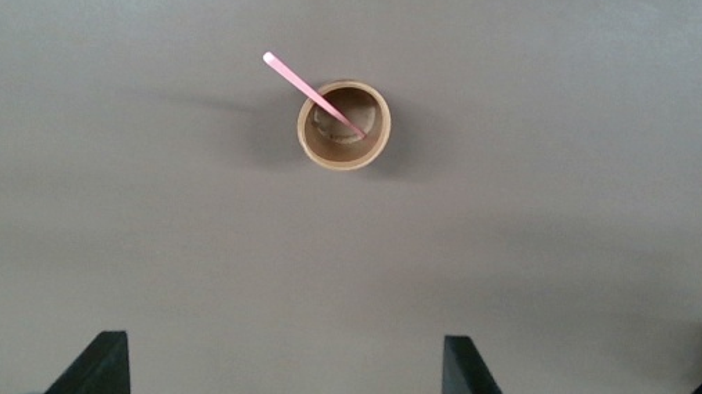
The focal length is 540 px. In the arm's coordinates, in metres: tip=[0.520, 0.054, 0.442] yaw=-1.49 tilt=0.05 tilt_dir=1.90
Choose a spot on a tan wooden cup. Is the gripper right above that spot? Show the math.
Tan wooden cup: at (346, 125)
Where the gripper would land: (330, 155)
Offset right in the image ≈ 0.018 m
Offset up in the image ≈ 0.040 m
Image right, in the arm's axes = (cos(yaw), sin(yaw)) = (cos(-1.49), sin(-1.49)) = (0.081, -0.997)
Image up, in the arm's axes = (-sin(yaw), cos(yaw)) = (0.997, 0.081)
Move = offset right · image right + offset up · image up = 0.018 · (0.081, -0.997) + 0.040 · (0.997, 0.081) = (0.041, -0.015) m
New position = tip + move = (0.520, 0.054) + (0.041, -0.015) = (0.561, 0.039) m
Distance to move = √(0.041² + (-0.015)²) = 0.044 m
Lined up (within 0.02 m)? 0.044 ≥ 0.02, so no
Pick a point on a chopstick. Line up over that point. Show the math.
Chopstick: at (302, 86)
Where the gripper would land: (330, 155)
Offset right in the image ≈ -0.017 m
Offset up in the image ≈ 0.079 m
Image right, in the arm's axes = (cos(yaw), sin(yaw)) = (cos(-1.49), sin(-1.49)) = (0.081, -0.997)
Image up, in the arm's axes = (-sin(yaw), cos(yaw)) = (0.997, 0.081)
Move = offset right · image right + offset up · image up = -0.017 · (0.081, -0.997) + 0.079 · (0.997, 0.081) = (0.077, 0.023) m
New position = tip + move = (0.520, 0.054) + (0.077, 0.023) = (0.597, 0.077) m
Distance to move = √(0.077² + 0.023²) = 0.080 m
Lined up before the move (within 0.02 m)? 0.080 ≥ 0.02, so no
